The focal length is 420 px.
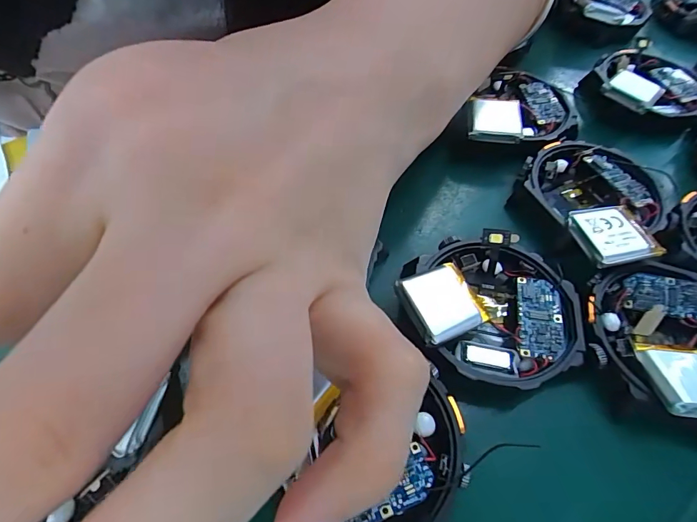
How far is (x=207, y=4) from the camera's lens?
0.206m

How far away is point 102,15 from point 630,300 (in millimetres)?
233

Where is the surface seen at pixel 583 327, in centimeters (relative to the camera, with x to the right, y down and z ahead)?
(6.8, 1.9, 12.0)

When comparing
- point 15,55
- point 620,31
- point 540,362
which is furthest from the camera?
point 620,31

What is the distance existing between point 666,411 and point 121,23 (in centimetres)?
24.8

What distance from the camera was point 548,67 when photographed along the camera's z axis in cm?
22.3

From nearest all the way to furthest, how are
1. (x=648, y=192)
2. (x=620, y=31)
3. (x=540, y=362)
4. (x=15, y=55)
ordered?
(x=540, y=362)
(x=648, y=192)
(x=15, y=55)
(x=620, y=31)

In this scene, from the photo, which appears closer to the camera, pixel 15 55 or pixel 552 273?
pixel 552 273

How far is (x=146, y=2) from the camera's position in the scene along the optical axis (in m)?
0.188

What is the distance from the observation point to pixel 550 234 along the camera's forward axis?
14.6 cm

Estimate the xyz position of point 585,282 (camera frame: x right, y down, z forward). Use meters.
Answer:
(0.075, 0.007, 0.132)

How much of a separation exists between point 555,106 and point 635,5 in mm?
122

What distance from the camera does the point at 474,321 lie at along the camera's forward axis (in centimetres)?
11.6

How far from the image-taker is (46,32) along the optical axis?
18.2 centimetres

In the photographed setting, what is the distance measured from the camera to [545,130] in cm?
17.1

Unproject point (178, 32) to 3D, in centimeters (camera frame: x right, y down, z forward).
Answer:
(-8.4, -11.4, 20.8)

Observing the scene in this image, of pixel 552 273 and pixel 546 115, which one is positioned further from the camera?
pixel 546 115

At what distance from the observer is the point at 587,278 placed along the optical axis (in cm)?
13.2

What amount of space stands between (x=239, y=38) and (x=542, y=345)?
11.8 centimetres

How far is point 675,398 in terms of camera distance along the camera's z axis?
0.105 meters

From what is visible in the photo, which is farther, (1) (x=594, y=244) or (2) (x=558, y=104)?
(2) (x=558, y=104)

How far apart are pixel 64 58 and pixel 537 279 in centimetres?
23.3

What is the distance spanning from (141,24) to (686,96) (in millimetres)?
252
